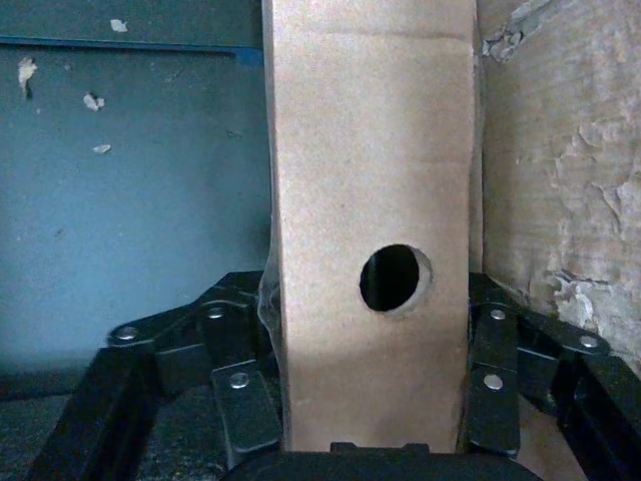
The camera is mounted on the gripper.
Q: The point at 292,293 nearer to the lens than the point at 55,252?
A) No B) Yes
A: B
Q: how far the point at 398,212 from the point at 352,353
A) 23 mm B) 38 mm
A: B
Q: Camera-to-point at 352,353 range?
A) 112 mm B) 75 mm
A: A
Q: Depth of the point at 71,60 from the viewer?
A) 225 mm B) 134 mm C) 378 mm
A: A
Q: distance camera the point at 398,212
A) 226 mm B) 448 mm C) 57 mm D) 114 mm
A: D
Q: The point at 299,270: more than 71 mm from the lens or not?
A) No B) Yes
A: B
Q: Distance of the point at 208,41 from the lens?
A) 226 mm B) 449 mm C) 318 mm
A: A
